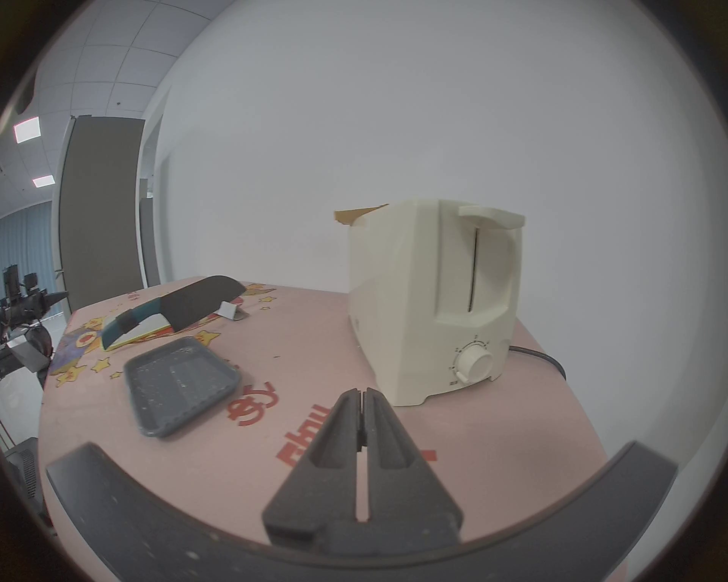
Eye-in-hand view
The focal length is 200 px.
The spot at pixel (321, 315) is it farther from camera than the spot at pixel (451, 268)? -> Yep.
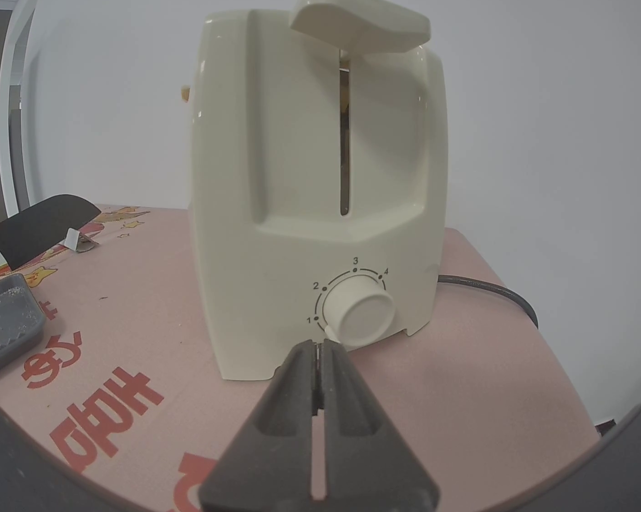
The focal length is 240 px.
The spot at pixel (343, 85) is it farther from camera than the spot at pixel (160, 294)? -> Nope.
